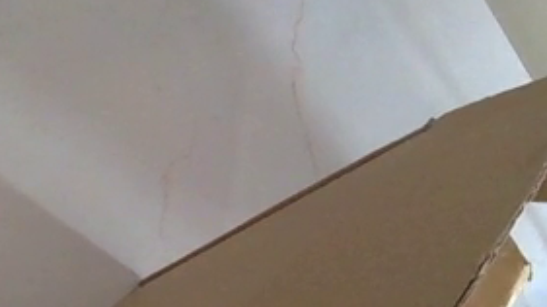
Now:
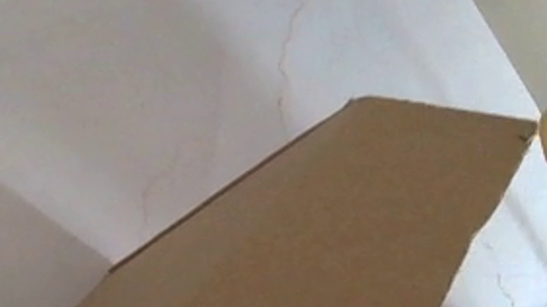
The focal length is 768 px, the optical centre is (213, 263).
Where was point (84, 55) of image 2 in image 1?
[99, 33]
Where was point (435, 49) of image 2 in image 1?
[440, 32]
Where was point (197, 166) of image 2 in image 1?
[215, 148]
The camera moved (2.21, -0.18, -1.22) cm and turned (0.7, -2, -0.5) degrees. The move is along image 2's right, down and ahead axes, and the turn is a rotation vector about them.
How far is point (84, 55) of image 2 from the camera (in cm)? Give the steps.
In image 1: (99, 33)
Lens distortion: small
With the camera's turn undone = (99, 33) rotated by (-0.7, 2, 0.5) degrees = (129, 43)
Parallax in x = 129 - 84 = 45 px
Pixels from centre = 129 - 213 = -84 px
Depth = (focal length * move right - pixels from centre * move ahead) / parallax = (768 * 2.21 - (-84) * (-1.22)) / 45 = (1697.28 - 102.48) / 45 = 1594.8 / 45 = 35.4 cm
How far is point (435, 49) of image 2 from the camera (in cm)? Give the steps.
In image 1: (440, 32)
Lens distortion: small
With the camera's turn undone = (440, 32) rotated by (-0.7, 2, 0.5) degrees = (471, 42)
Parallax in x = 471 - 435 = 36 px
Pixels from centre = 471 - 213 = 258 px
Depth = (focal length * move right - pixels from centre * move ahead) / parallax = (768 * 2.21 - 258 * (-1.22)) / 36 = (1697.28 - (-314.76)) / 36 = 2012.04 / 36 = 55.9 cm
